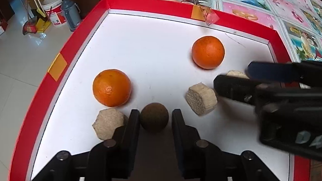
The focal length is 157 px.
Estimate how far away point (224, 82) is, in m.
0.105
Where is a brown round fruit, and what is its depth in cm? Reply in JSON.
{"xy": [154, 117], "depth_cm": 10.4}
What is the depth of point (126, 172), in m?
0.061
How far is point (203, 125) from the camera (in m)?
0.121
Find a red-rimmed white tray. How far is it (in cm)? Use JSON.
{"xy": [148, 3], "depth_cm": 19.1}
